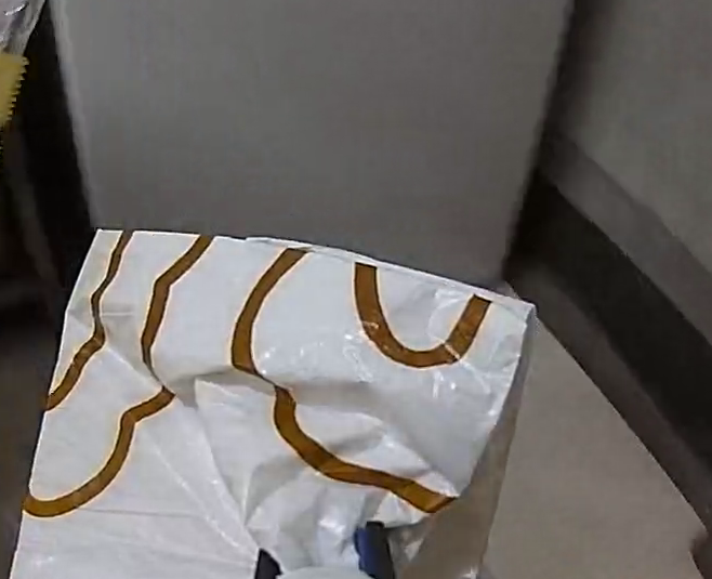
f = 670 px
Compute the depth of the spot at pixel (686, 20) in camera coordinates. 24.5 inches
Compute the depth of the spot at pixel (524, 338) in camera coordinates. 4.8 inches
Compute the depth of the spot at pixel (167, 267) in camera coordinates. 6.0 inches
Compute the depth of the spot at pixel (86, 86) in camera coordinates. 18.5 inches
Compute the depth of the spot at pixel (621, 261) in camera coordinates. 32.3 inches
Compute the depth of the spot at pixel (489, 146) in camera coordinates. 29.0 inches
